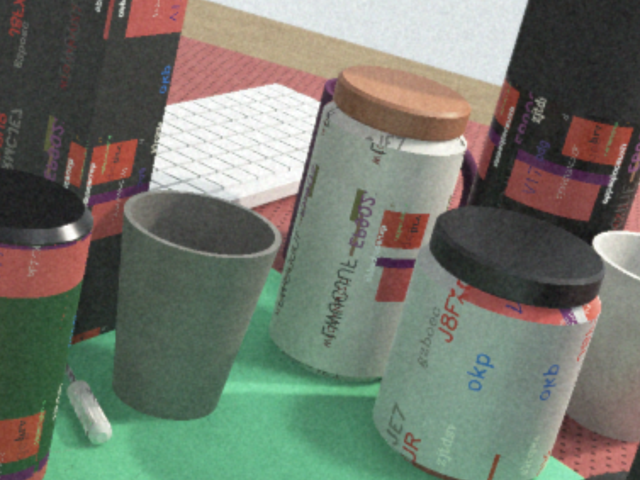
Need depth of the cup seen at <185, 299> from the camera.
Answer: 0.662 m
depth of the screwdriver seen at <87, 409>
Answer: 0.664 m
Between the cup seen at <185, 299> and the screwdriver seen at <87, 409>, how far is it?
Answer: 0.066 m
